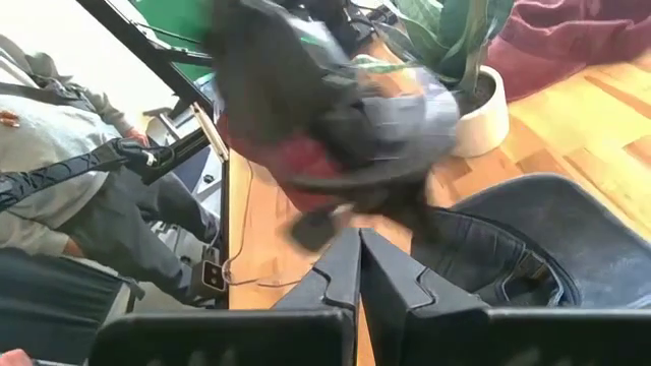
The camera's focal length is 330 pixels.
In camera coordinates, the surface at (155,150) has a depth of 87.3cm.
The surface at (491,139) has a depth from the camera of 41.2cm.
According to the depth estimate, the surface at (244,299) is 48.9cm from the camera.
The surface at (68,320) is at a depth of 186.8cm.
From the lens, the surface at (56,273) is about 189.1cm away.
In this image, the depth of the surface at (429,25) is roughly 35.4cm.
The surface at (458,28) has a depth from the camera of 33.1cm.
